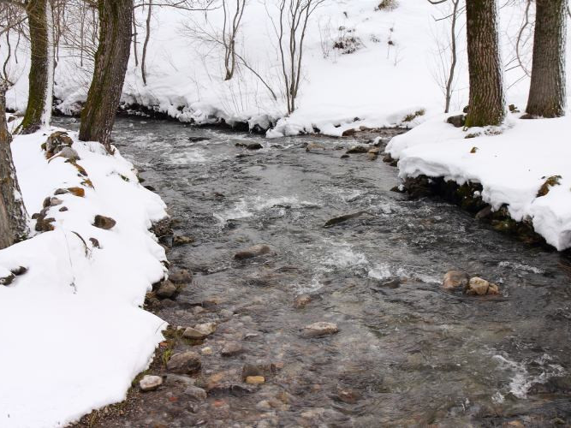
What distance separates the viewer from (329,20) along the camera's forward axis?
23645 millimetres

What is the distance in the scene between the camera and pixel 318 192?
390 inches

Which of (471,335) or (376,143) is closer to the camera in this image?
(471,335)

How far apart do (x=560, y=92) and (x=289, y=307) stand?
25.9 ft

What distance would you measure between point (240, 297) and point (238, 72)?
17.3 metres

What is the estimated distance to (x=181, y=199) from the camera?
32.0 ft

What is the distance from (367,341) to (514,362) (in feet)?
4.34

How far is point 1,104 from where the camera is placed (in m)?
4.67

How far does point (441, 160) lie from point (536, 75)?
3179 millimetres

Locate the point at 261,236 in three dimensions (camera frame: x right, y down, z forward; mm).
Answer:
(-373, 354, 7753)

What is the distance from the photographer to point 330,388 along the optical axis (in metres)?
4.17

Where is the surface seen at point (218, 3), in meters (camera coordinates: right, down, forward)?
(-3.78, -11.93, 28.24)

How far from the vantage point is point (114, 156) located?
31.9ft

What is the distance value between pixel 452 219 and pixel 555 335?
346 centimetres

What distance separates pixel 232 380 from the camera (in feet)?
14.0

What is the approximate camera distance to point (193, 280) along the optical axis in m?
6.33

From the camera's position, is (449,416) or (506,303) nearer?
(449,416)

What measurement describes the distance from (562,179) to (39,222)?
22.4ft

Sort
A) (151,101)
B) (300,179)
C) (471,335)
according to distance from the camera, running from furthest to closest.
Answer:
(151,101) > (300,179) > (471,335)

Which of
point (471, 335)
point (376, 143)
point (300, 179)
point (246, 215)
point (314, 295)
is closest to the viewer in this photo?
point (471, 335)

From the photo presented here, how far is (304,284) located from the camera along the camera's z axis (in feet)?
20.1

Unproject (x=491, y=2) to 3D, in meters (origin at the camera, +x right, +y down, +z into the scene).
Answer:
(3.87, -3.97, 9.21)

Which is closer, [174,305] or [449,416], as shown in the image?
[449,416]
